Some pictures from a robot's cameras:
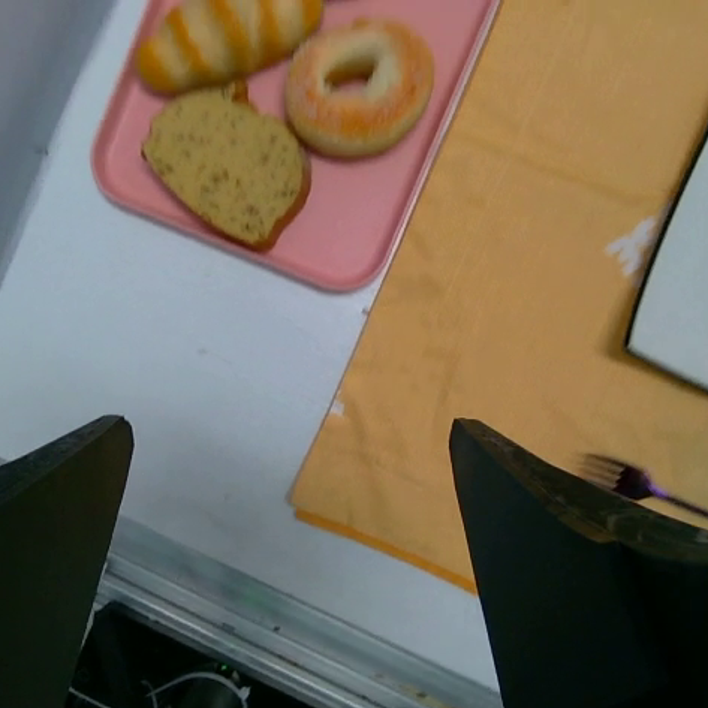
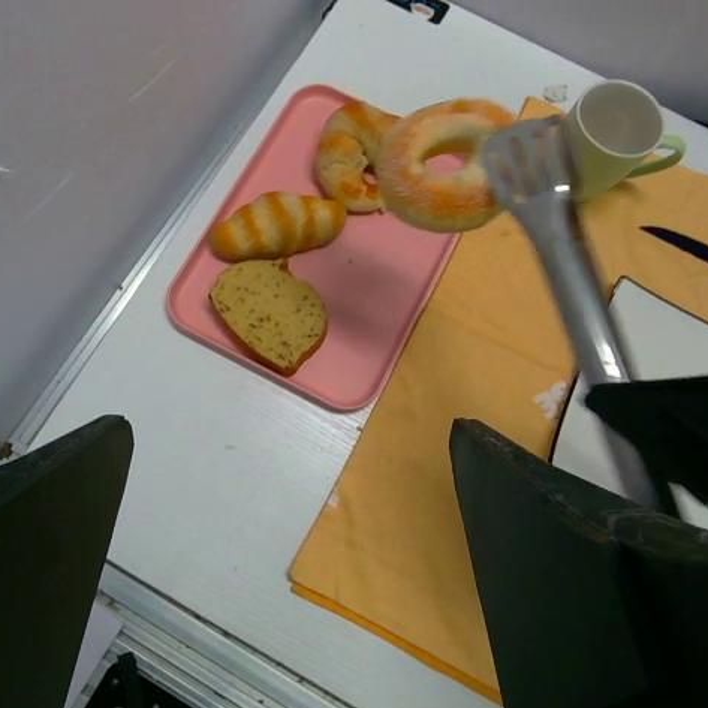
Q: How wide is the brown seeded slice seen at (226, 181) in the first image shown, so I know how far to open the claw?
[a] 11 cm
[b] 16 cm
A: a
